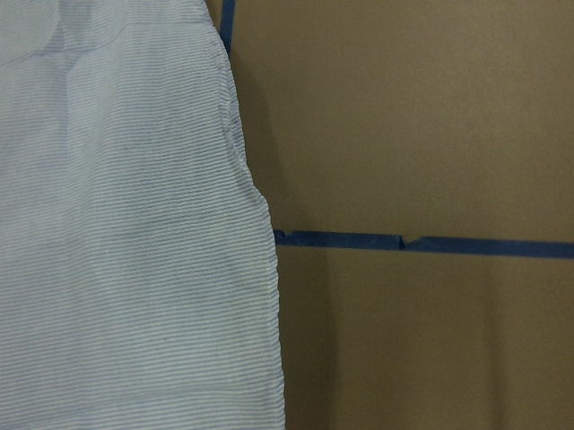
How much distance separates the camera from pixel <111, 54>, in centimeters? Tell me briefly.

Roughly 29.5 centimetres from the viewpoint.

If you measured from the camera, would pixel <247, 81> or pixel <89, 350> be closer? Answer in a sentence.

It looks like pixel <89, 350> is nearer.

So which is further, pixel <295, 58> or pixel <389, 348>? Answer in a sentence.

That's pixel <295, 58>.

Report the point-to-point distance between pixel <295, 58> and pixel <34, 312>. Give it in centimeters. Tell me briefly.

About 23.9 centimetres, straight-line.

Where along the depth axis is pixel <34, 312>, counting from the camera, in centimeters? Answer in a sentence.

The depth is 26.1 centimetres.

